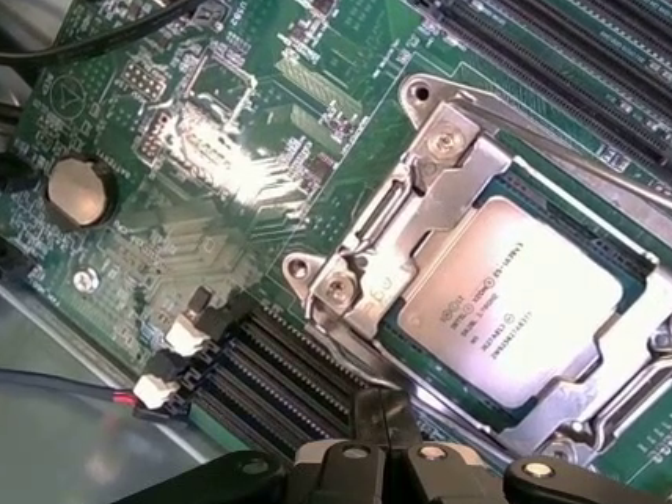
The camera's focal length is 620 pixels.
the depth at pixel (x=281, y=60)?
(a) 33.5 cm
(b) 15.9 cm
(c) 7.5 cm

(b) 15.9 cm

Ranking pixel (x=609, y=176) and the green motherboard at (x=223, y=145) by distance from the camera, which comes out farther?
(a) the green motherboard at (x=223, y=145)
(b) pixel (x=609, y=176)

(a) the green motherboard at (x=223, y=145)

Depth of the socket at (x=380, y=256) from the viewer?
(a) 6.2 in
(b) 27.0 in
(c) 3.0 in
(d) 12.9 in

(a) 6.2 in

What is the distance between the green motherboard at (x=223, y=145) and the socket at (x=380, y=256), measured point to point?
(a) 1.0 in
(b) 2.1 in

(b) 2.1 in

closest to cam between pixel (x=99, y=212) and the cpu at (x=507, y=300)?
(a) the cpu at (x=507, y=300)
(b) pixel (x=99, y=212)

(a) the cpu at (x=507, y=300)

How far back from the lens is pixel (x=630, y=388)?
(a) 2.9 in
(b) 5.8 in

(b) 5.8 in

